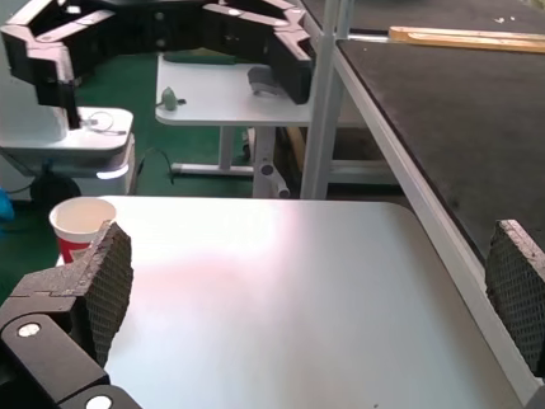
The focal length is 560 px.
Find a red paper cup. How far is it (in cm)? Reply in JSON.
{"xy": [81, 214], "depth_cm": 71.6}
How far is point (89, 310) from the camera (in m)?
0.115
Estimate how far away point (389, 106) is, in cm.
79.0
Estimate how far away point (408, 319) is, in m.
0.714
